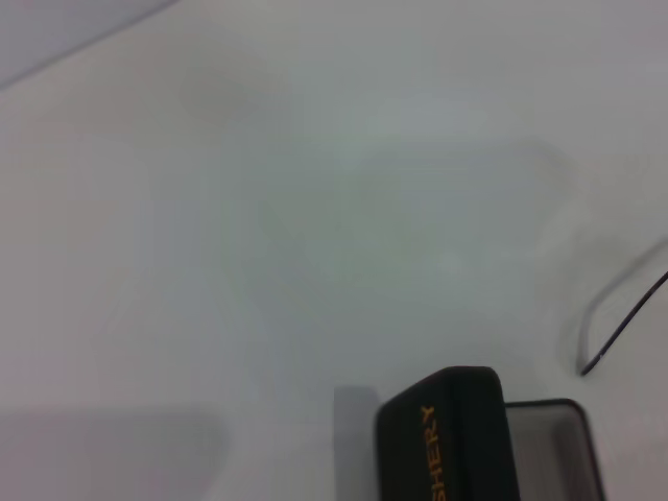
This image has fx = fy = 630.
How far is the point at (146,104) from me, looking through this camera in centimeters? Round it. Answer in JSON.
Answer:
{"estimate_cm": 33}
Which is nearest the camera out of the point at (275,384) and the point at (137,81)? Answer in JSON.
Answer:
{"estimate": "point at (275,384)"}
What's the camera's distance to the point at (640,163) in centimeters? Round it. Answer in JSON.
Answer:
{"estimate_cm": 33}
